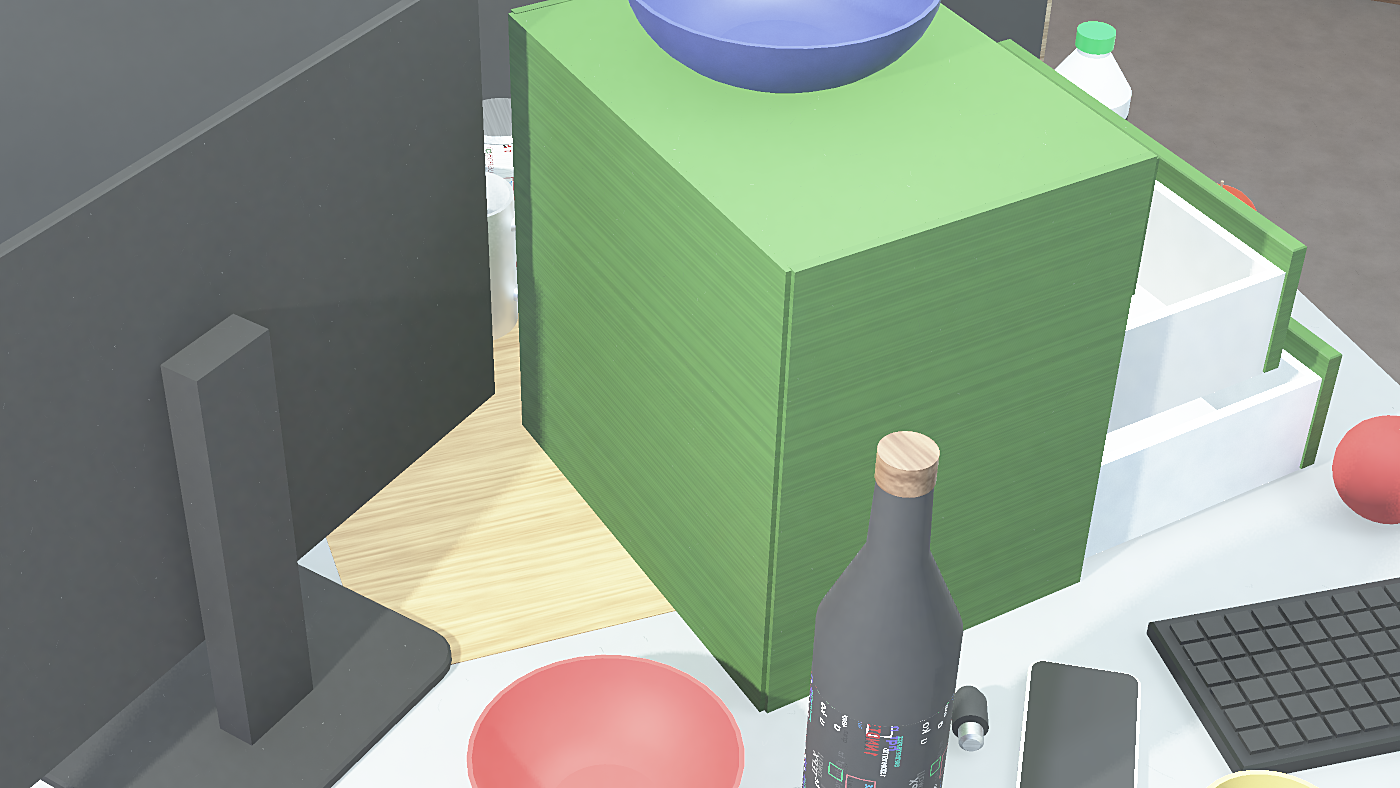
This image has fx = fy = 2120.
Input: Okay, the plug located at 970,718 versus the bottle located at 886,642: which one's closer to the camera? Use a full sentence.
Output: Comparing the plug located at 970,718 with the bottle located at 886,642, the nearer to the camera is the bottle.
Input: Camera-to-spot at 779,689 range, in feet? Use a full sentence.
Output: Judging by eye, the spot at 779,689 is 4.2 ft from the camera.
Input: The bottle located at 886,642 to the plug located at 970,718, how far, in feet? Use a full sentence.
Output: The distance of the bottle located at 886,642 from the plug located at 970,718 is about 0.8 ft.
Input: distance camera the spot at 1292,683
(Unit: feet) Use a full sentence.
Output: The image puts the spot at 1292,683 at a depth of 4.3 ft.
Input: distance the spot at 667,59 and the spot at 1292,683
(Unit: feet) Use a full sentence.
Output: distance from the spot at 667,59 to the spot at 1292,683 is roughly 1.8 ft
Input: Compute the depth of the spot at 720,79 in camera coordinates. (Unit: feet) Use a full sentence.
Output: Judging by eye, the spot at 720,79 is 4.0 ft from the camera.
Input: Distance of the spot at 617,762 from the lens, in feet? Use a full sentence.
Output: The spot at 617,762 has a depth from the camera of 4.1 ft.
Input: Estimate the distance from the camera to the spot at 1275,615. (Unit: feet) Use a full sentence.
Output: Judging by eye, the spot at 1275,615 is 4.4 ft from the camera.
